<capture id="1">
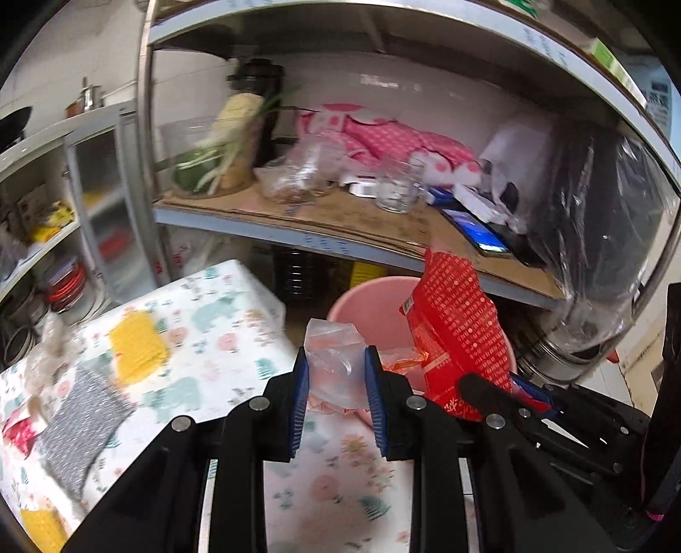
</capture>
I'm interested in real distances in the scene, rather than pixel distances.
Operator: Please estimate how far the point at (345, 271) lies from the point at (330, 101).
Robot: 0.475 m
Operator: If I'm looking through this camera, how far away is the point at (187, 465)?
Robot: 0.052 m
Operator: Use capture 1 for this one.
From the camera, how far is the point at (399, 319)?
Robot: 0.365 m
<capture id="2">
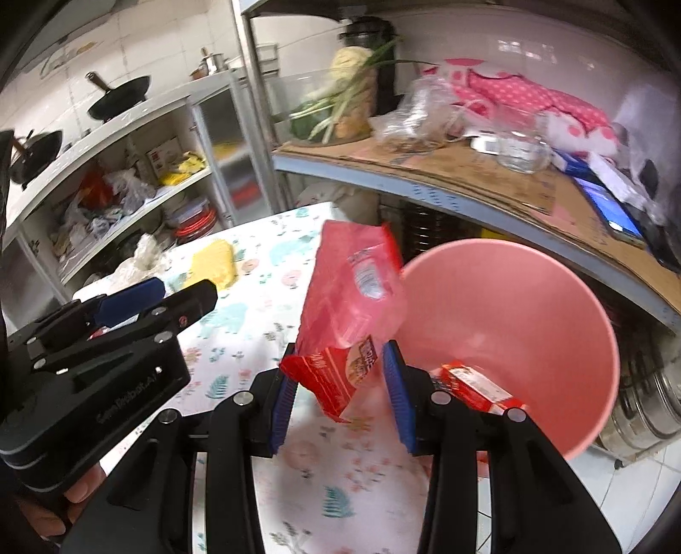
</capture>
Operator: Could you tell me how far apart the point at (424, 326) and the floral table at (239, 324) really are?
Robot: 0.186 m
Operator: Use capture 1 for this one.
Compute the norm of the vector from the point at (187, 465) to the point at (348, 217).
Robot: 0.391 m
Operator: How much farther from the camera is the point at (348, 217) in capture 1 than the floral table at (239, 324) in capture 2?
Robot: 0.174 m
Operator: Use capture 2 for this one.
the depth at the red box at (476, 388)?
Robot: 0.304 m
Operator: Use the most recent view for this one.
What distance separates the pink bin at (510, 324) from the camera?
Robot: 0.265 m
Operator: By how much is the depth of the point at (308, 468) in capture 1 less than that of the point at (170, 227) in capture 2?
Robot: 0.891 m
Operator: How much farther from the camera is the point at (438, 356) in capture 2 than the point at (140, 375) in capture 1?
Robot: 0.130 m
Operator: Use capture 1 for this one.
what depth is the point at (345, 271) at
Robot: 0.728 m
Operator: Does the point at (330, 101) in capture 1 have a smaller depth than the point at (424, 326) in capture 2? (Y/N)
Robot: N
